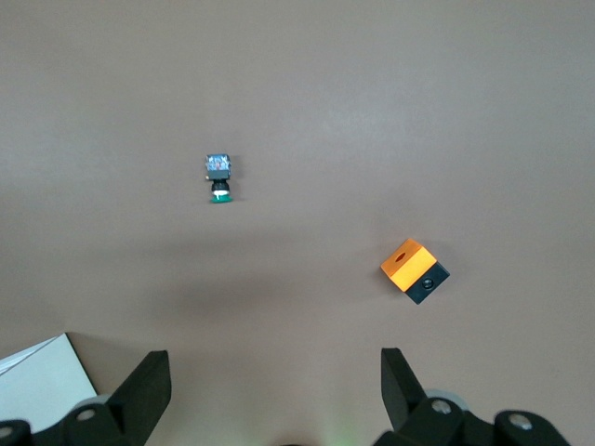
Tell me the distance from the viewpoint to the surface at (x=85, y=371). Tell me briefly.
0.668 m, roughly.

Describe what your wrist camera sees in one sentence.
A plain greyish-beige surface holds a small figure-like object with a blue top and green base, an orange and black block, and a white object with a corner showing at the lower left, with two black gripper fingers at the bottom edge.

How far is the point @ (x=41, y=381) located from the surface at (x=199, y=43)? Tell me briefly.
0.597 m or so.

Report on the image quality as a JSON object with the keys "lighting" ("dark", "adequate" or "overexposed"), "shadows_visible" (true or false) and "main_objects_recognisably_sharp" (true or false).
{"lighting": "adequate", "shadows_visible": true, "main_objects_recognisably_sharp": true}

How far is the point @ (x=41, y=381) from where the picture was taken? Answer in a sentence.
It's 0.564 m away.

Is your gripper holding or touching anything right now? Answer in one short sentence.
No, I don't appear to be holding anything between my fingers.

